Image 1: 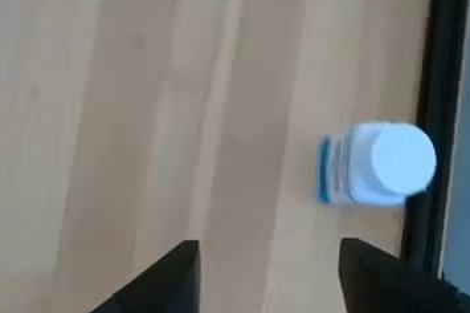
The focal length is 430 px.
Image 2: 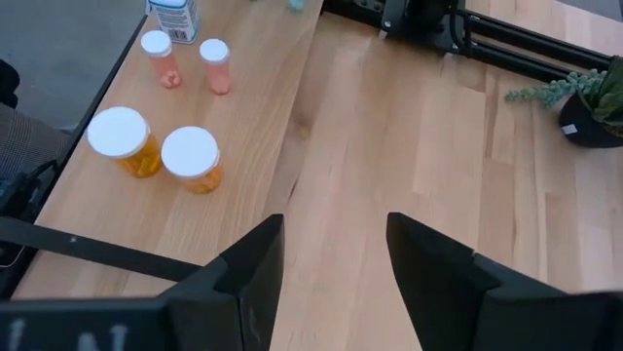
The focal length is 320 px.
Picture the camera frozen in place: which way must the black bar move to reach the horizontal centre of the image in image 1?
left

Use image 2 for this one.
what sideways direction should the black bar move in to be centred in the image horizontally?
right

